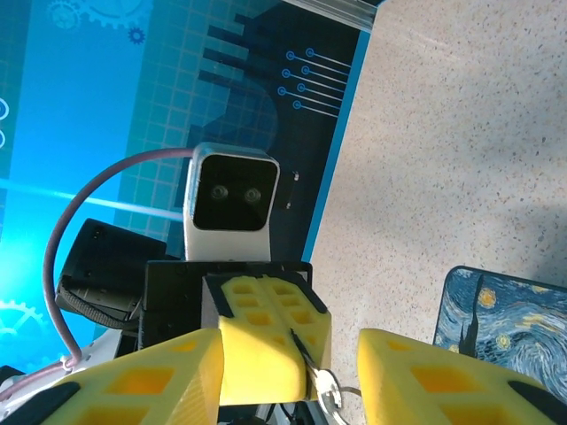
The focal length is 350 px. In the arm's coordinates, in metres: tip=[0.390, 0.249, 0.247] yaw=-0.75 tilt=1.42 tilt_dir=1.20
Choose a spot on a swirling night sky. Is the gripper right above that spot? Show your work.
Swirling night sky: at (523, 316)
Where the gripper would land: right of the image
Offset right in the image ≈ -0.040 m
Offset up in the image ≈ 0.050 m
Image right, in the arm's axes = (cos(yaw), sin(yaw)) = (cos(-0.75), sin(-0.75)) = (0.732, -0.682)
Image up, in the arm's axes = (-sin(yaw), cos(yaw)) = (0.682, 0.732)
Move = offset right · image right + offset up · image up = -0.040 · (0.732, -0.682) + 0.050 · (0.682, 0.732) = (0.005, 0.064) m
Target = tip + move = (0.390, 0.249) + (0.005, 0.064) = (0.395, 0.313) m
Distance to move = √(0.005² + 0.064²) = 0.064 m
Lined up (within 0.02 m)? 0.064 ≥ 0.02, so no
